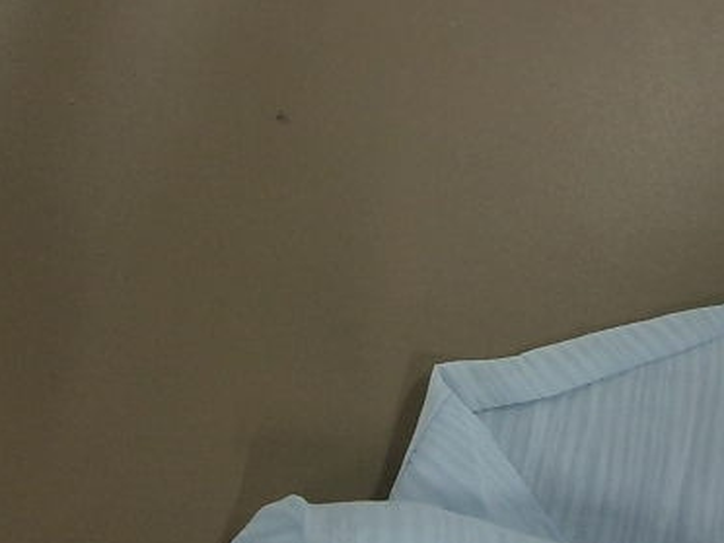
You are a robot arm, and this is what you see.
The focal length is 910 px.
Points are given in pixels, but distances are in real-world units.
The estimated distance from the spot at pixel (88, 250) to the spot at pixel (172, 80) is 61 millimeters.
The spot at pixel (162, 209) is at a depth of 277 millimeters.
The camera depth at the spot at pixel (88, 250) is 270 millimeters.
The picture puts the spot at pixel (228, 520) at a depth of 255 millimeters.
